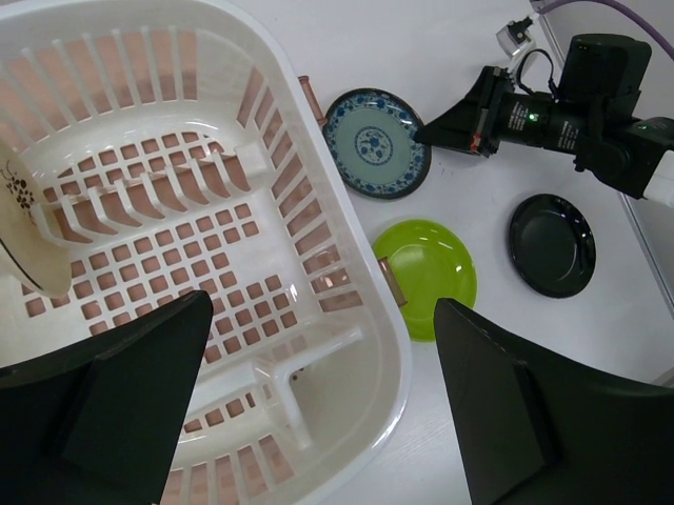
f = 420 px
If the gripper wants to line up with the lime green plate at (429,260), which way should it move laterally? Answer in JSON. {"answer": "right"}
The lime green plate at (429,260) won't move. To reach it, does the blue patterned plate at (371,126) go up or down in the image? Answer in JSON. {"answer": "down"}
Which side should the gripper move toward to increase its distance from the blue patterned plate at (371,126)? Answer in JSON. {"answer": "left"}
